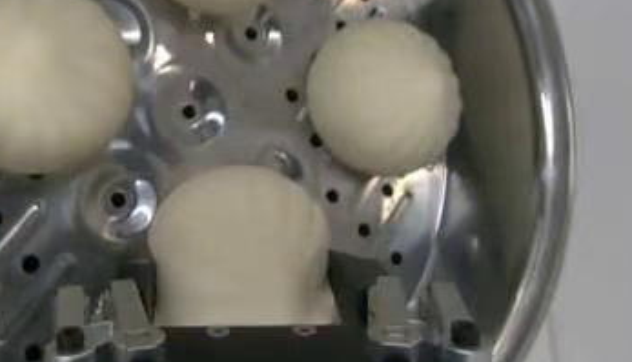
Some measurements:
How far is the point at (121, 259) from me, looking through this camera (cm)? 25 cm
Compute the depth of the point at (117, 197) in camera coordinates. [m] 0.25 m
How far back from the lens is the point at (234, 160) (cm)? 27 cm
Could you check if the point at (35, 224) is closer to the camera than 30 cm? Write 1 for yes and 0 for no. 1
